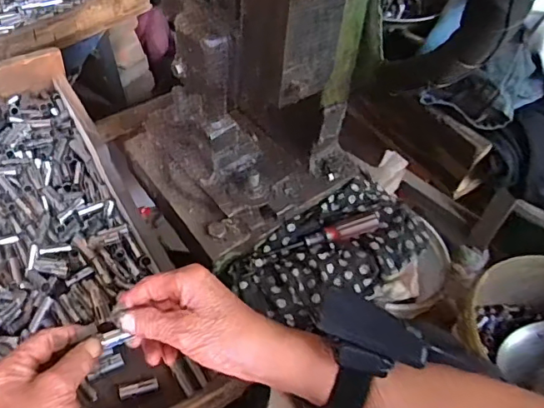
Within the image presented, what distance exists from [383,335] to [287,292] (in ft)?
0.596

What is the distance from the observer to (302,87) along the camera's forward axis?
430 mm

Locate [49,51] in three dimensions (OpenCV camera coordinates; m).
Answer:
(-0.308, -0.211, 0.623)

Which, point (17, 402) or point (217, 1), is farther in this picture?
point (217, 1)

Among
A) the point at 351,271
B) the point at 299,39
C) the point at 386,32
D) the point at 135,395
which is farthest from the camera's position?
the point at 386,32

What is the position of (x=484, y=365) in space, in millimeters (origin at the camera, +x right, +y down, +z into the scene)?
(250, 190, 745)

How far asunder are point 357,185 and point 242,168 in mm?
140

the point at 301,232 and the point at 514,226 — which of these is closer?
the point at 301,232

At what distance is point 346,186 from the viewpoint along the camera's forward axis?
2.066 feet

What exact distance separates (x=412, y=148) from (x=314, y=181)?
0.474ft

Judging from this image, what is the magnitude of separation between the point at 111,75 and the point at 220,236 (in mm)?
511

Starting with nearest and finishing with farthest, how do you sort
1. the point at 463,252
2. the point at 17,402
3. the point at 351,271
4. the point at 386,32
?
1. the point at 17,402
2. the point at 351,271
3. the point at 386,32
4. the point at 463,252

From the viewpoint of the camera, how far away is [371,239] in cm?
60.1

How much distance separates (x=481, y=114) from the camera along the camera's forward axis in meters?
0.608

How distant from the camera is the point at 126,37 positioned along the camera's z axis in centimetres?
99.3

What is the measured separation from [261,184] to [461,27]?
0.821 ft

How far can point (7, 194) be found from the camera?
0.563 meters

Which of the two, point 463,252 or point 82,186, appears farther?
point 463,252

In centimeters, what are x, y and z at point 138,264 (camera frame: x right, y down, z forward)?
(-14.8, 6.4, 54.3)

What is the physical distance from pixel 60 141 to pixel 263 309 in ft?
1.071

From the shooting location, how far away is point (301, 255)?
0.571 m

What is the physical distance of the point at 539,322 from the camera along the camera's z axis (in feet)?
2.838

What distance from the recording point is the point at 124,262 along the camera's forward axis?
1.792 ft
